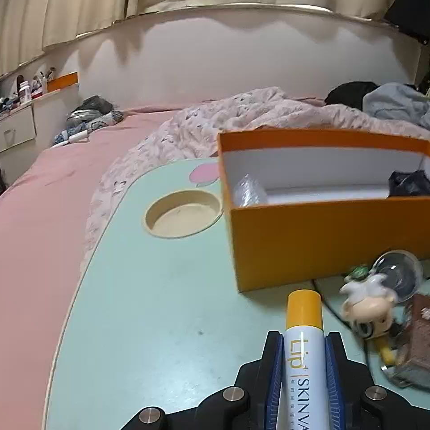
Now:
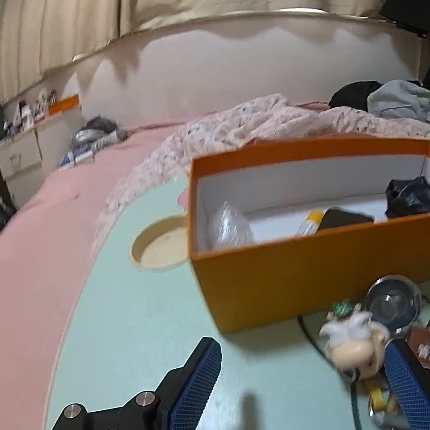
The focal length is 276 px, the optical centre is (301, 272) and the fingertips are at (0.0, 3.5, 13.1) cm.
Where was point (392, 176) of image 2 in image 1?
[394, 168]
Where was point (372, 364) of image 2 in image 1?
[385, 321]
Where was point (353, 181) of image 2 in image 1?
[355, 170]
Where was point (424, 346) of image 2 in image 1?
[427, 309]
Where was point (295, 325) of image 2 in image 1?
[309, 286]
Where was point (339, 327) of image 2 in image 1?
[359, 285]
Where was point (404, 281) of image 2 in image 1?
[408, 255]
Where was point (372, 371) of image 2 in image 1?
[384, 328]
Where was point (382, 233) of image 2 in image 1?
[388, 209]
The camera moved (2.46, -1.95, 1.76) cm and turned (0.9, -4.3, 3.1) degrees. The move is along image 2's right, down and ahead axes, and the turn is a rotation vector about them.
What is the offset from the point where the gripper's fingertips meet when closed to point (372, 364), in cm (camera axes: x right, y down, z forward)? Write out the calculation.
Same point in image 1: (385, 321)
Lens distortion: too large to triangulate
Depth ~ 13.0 cm
Right of the camera ~ 3.6 cm
Down from the camera ~ 4.7 cm
From the fingertips = (right, down, depth) - fingertips = (3.6, 4.7, 13.0) - (0.0, 3.5, 13.1) = (3.6, 1.2, -0.1) cm
Is that point where the fingertips would close? maybe
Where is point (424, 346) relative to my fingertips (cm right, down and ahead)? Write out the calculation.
Same point in image 1: (427, 309)
Lens distortion: too large to triangulate
Depth ~ 13.6 cm
Right of the camera ~ 6.8 cm
Down from the camera ~ 4.1 cm
From the fingertips = (right, down, depth) - fingertips = (6.8, 4.1, 13.6) - (0.0, 3.5, 13.1) = (6.8, 0.6, 0.5) cm
Is that point where the fingertips would close? no
